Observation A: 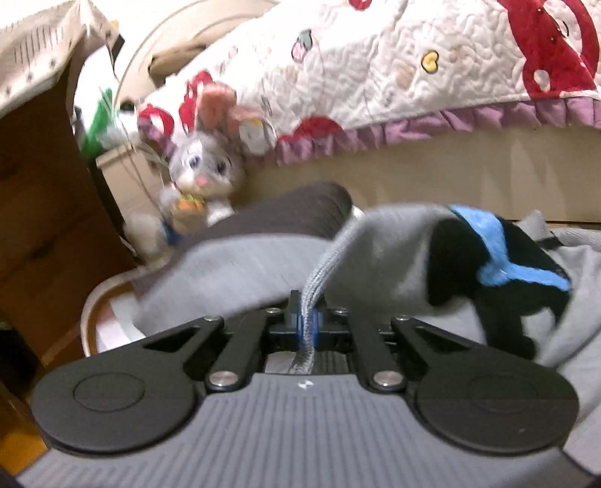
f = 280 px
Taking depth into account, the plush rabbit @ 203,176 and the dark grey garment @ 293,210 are 309 millimetres apart.
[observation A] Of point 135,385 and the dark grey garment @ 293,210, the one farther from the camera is the dark grey garment @ 293,210.
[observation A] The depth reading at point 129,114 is 731 millimetres.
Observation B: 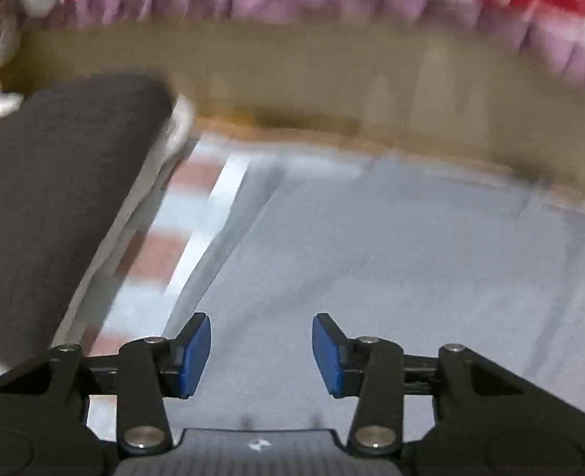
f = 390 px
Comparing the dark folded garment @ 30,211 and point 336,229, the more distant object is point 336,229.
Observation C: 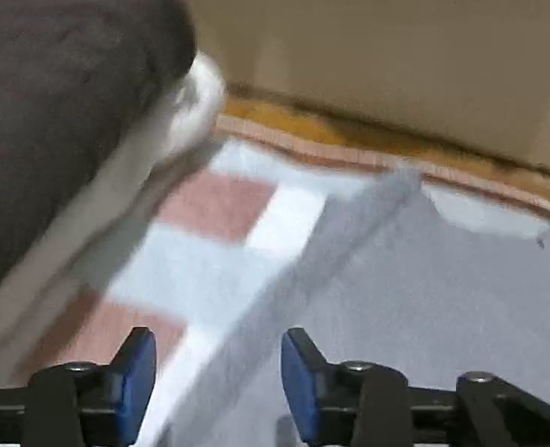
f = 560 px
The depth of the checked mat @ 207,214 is 320 millimetres.
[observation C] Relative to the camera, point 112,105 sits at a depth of 253 millimetres.
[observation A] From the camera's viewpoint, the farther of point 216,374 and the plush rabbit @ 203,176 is the plush rabbit @ 203,176.
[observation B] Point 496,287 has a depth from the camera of 394 millimetres.
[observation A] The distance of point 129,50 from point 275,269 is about 1216 millimetres.
